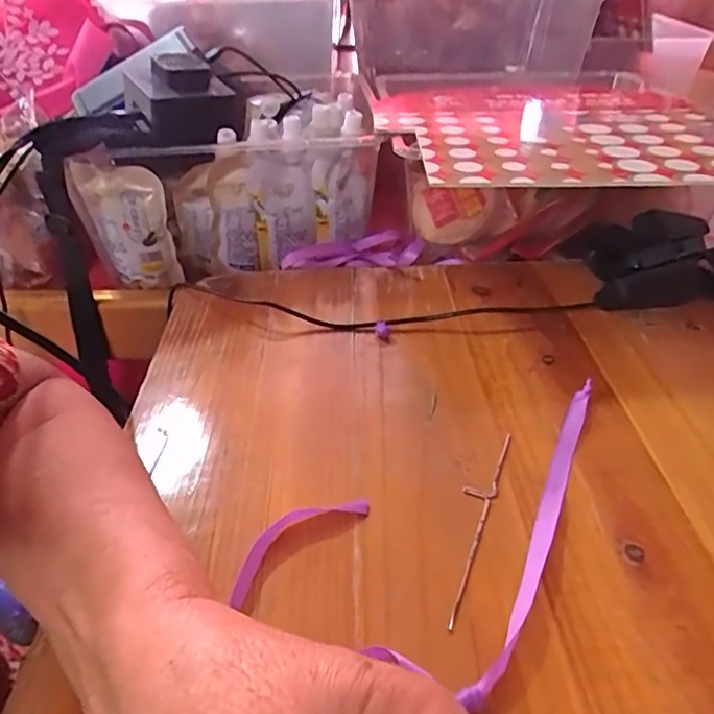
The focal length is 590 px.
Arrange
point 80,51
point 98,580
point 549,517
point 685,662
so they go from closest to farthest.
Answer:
point 98,580
point 685,662
point 549,517
point 80,51

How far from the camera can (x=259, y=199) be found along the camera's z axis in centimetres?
52.7

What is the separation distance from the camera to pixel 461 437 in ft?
1.102

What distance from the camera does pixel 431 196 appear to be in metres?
0.529

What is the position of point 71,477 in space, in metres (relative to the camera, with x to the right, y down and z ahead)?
(-0.113, 0.048, 0.234)

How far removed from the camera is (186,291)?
0.496 m

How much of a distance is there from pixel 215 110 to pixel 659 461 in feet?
1.433

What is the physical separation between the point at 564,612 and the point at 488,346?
0.647 feet

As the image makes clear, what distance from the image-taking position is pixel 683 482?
12.10 inches

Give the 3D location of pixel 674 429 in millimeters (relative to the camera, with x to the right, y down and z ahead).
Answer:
(182, 42, 338)

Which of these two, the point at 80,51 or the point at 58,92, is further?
the point at 58,92

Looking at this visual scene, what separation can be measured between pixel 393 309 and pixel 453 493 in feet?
0.627

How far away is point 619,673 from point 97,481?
0.713ft

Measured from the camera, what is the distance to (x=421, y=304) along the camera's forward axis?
1.488 ft

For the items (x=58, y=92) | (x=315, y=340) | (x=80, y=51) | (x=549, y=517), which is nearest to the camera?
(x=549, y=517)

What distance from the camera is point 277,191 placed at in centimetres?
52.9

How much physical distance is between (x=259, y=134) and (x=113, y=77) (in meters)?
0.159

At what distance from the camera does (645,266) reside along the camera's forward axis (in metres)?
0.430

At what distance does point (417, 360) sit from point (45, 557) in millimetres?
251

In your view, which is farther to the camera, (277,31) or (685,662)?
(277,31)

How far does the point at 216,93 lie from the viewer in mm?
518

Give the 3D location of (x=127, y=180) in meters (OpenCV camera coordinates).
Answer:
(-0.198, -0.153, 0.508)

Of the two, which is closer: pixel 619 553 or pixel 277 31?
pixel 619 553
